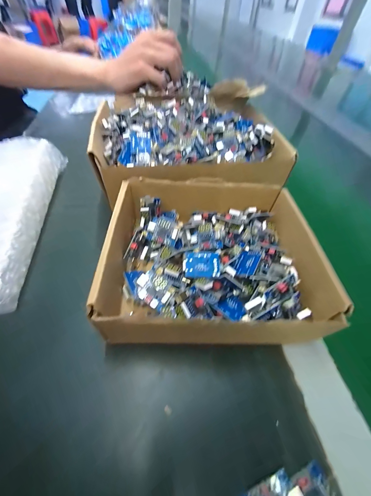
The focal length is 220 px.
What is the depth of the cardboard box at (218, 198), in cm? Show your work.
Edges: (86, 300), (352, 303)
Real size ≈ 23.0 cm
Apparent size = √((352 - 86)² + (303 - 300)²) = 266 px
Distance from the camera = focal length × real size / apparent size = 220 × 23.0 / 266 = 19.0 cm
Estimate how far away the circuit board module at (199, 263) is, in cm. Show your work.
Edges: (182, 265), (220, 265)
Real size ≈ 3.1 cm
Apparent size = 220 - 182 = 38 px
Distance from the camera = focal length × real size / apparent size = 220 × 3.1 / 38 = 17.9 cm
